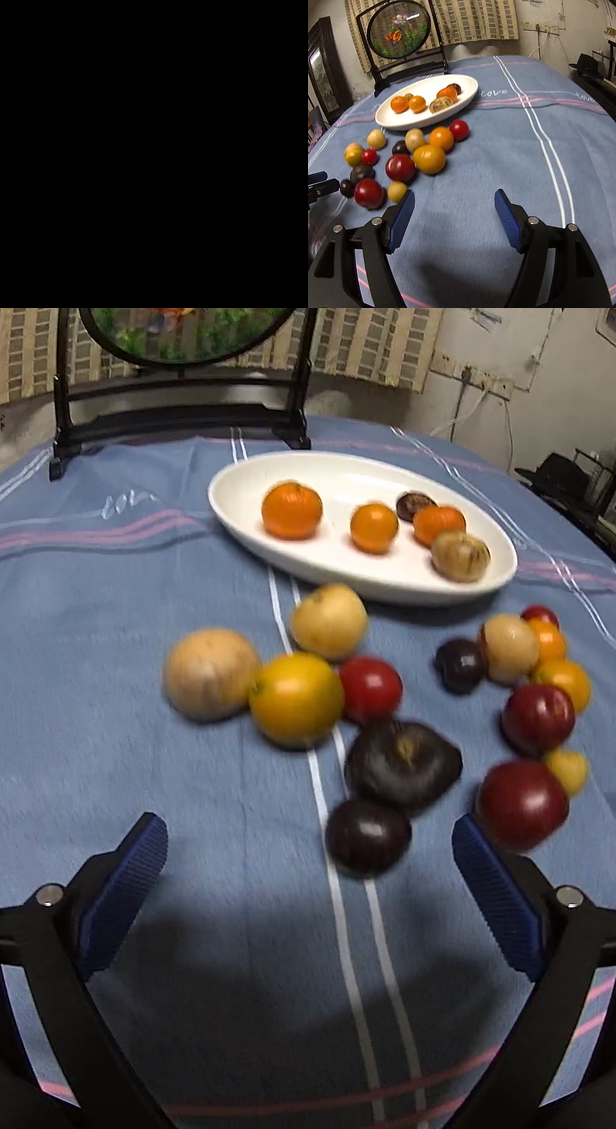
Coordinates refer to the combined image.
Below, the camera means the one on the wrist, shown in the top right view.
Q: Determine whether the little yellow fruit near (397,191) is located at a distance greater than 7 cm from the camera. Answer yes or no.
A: yes
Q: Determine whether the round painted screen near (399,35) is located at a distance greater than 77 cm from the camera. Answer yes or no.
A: no
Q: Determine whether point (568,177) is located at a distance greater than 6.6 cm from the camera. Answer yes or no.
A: yes
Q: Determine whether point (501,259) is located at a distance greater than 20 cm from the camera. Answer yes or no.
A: no
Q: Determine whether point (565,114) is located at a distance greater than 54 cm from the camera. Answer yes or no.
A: no
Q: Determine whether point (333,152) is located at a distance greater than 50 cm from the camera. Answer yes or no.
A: no
